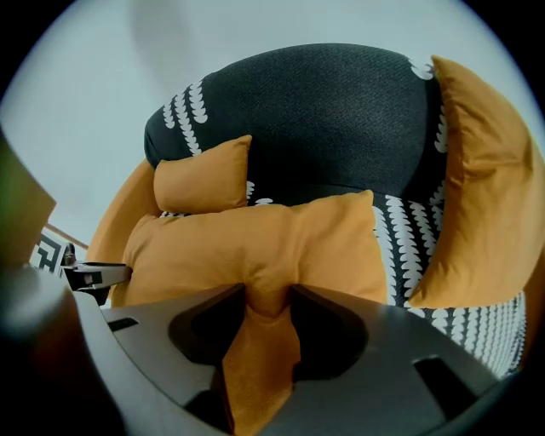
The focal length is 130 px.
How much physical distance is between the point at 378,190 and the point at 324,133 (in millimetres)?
163

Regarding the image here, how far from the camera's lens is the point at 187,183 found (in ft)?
0.835

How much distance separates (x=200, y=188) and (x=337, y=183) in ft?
0.948

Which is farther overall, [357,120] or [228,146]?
[228,146]

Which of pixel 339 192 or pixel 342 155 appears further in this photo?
pixel 339 192

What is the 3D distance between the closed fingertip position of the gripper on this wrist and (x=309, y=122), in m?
0.242

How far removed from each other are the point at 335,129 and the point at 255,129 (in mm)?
142

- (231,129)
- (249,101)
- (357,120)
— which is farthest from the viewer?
(231,129)

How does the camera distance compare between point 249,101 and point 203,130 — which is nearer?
point 249,101

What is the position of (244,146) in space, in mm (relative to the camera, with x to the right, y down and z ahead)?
(-49, -146, 229)

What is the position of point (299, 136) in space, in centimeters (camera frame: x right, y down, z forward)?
(5.2, -15.0, 20.1)

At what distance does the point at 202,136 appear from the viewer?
9.82 inches

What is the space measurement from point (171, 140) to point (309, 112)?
1.207ft

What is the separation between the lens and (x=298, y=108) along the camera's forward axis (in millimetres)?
169

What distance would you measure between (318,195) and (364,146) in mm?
127

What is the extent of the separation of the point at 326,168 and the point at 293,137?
86mm

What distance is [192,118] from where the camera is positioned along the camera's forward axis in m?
0.221

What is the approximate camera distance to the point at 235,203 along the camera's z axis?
258 millimetres

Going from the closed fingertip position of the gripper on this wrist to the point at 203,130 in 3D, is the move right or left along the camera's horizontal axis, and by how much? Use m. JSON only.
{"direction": "left", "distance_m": 0.146}

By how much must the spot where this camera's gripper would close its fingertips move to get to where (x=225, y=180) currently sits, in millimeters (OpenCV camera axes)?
(-82, -134, 134)

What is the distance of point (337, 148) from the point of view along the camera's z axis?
0.194 meters

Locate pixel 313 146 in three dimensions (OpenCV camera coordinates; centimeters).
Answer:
(7.9, -13.4, 20.6)

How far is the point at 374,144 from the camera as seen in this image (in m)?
0.164

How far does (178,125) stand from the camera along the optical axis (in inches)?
9.45

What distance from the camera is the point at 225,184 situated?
24.3 centimetres

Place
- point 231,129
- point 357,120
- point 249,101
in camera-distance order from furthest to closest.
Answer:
point 231,129
point 249,101
point 357,120
